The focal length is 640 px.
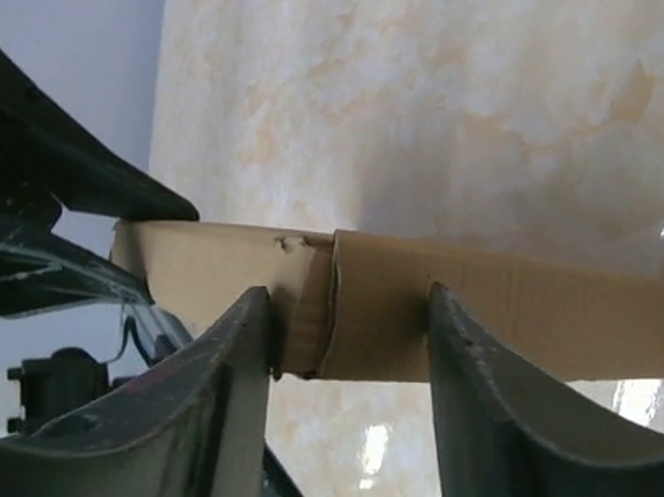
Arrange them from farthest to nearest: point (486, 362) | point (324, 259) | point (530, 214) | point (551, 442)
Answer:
point (530, 214), point (324, 259), point (486, 362), point (551, 442)

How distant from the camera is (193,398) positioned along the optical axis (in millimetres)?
86

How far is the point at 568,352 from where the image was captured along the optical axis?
0.178 meters

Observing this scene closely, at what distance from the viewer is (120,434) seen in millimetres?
73

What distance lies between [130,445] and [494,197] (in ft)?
0.750

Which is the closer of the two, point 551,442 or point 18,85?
point 551,442

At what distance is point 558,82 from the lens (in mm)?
241

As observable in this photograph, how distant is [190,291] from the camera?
0.683 ft

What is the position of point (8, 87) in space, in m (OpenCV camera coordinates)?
(-0.126, -0.063, 0.253)

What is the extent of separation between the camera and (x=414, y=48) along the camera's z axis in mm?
324

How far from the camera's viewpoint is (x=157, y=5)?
2.645 feet

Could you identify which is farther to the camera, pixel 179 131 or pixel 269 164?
pixel 179 131

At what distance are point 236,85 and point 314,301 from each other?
1.438 feet

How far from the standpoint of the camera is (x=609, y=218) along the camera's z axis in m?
0.221

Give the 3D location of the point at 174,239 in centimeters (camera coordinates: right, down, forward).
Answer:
(-5.4, -0.3, 22.5)

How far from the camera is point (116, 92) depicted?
0.817 meters

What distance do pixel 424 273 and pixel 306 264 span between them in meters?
0.029

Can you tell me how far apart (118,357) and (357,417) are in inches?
24.41

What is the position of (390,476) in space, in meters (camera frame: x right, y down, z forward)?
(0.031, 0.120, 0.342)

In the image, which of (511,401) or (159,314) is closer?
(511,401)

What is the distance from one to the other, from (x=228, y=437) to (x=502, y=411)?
0.118ft

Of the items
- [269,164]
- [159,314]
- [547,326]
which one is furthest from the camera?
[159,314]

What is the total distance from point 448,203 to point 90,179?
158 millimetres
